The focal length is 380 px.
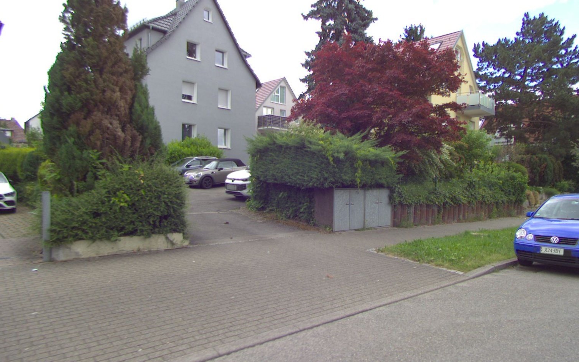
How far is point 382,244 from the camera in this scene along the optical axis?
30.0 feet

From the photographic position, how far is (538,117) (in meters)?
36.7

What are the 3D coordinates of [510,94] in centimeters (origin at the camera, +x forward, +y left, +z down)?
(3280, -1885, -706)

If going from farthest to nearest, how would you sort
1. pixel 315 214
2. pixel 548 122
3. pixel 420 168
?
pixel 548 122 > pixel 420 168 > pixel 315 214

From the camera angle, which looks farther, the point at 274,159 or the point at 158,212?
the point at 274,159

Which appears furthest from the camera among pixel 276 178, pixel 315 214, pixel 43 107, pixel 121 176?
pixel 276 178

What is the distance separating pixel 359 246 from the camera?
8699 mm

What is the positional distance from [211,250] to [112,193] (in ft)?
7.05

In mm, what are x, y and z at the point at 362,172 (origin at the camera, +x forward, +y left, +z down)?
(11000, -2087, -234)

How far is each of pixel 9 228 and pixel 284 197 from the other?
25.3 feet

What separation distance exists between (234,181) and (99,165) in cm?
745

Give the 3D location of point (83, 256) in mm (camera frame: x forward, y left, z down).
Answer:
(6756, 3679, 1288)

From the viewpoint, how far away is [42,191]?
7.11 m

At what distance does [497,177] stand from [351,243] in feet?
40.3

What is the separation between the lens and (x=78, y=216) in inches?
262

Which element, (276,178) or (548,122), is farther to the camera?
(548,122)

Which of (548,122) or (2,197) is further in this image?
(548,122)

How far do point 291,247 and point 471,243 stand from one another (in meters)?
4.33

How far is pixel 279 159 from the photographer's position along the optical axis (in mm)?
12052

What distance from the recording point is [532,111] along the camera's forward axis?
119 ft

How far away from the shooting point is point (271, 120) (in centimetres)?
3994

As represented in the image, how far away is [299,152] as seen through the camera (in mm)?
11253

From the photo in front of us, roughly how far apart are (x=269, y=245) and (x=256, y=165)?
5045 millimetres
